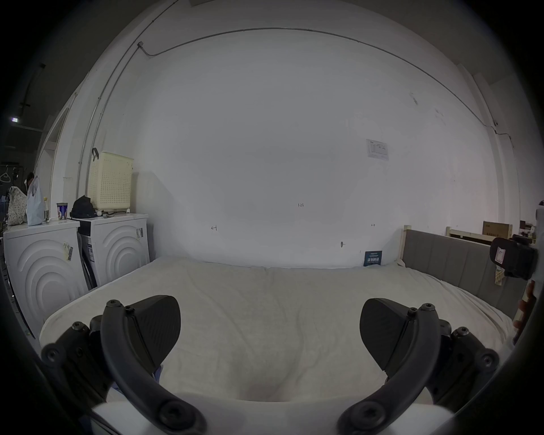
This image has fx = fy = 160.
Is the surface at (x=346, y=303) more in the foreground than the surface at (x=174, y=154)? -> yep
What distance separates the surface at (x=174, y=154) from the surface at (x=285, y=258)? [millimetres] -> 1266
Need depth of the surface at (x=204, y=169) from the camera. [millimetres] -> 1152
What distance is the surface at (x=140, y=180) from the camera at? [millimetres] -> 1180
Report the depth value at the surface at (x=320, y=198). [millimetres] -> 1138
